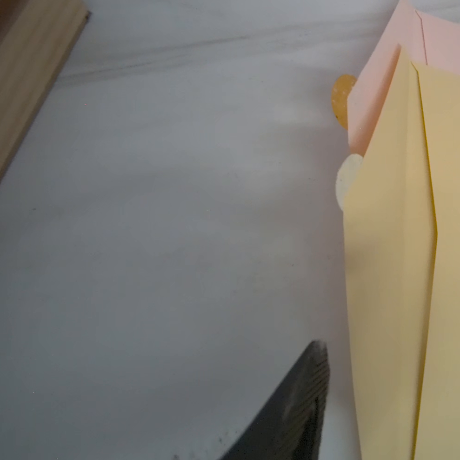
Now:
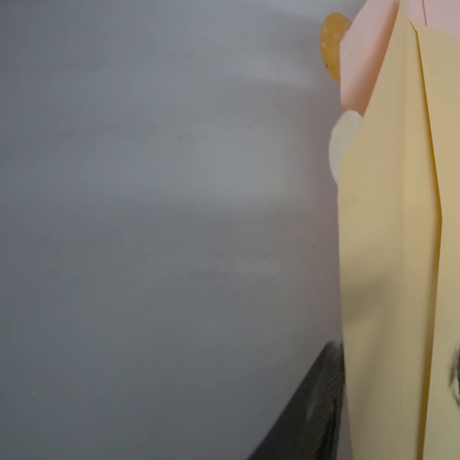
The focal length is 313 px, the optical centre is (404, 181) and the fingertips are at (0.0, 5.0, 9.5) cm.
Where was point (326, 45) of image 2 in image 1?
[336, 101]
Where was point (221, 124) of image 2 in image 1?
[255, 163]
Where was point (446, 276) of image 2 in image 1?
[441, 284]
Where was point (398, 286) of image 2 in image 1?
[396, 296]
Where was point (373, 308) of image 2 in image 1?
[372, 313]
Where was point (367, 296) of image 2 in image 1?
[367, 303]
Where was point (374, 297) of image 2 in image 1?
[373, 305]
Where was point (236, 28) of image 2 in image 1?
[267, 83]
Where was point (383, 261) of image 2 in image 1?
[383, 271]
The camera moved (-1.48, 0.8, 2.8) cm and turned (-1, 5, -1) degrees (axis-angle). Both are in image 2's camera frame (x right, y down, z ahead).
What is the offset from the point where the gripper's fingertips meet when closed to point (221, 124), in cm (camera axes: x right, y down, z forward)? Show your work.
Same point in image 1: (255, 163)
Lens distortion: small, but non-square pixels can throw off triangulation
Depth by eye ≈ 12.5 cm
Right of the camera ≈ -7.3 cm
Down from the camera ≈ -2.1 cm
From the fingertips = (right, down, depth) - fingertips = (-7.3, -2.1, 12.5) - (0.0, 5.0, 9.5) = (-7.3, -7.1, 3.0) cm
Between the fingers? no
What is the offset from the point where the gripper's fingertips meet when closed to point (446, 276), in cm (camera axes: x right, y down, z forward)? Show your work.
Same point in image 1: (441, 284)
Lens distortion: small
Corrected for the turn = (441, 284) rotated by (1, -5, 1) degrees = (412, 278)
Shift in x = 412 - 446 = -34 px
Pixels from centre = 412 - 404 = 8 px
Depth = (focal length * move right - pixels from centre * move ahead) / shift = (313 * (-1.48) - 8 * 2.8) / (-34) = (-463.24 - 22.4) / (-34) = -485.64 / (-34) = 14.3 cm
Right of the camera ≈ 1.9 cm
Down from the camera ≈ 4.1 cm
From the fingertips = (right, down, depth) - fingertips = (1.9, 4.1, 14.3) - (0.0, 5.0, 9.5) = (1.9, -0.9, 4.8) cm
Between the fingers? no
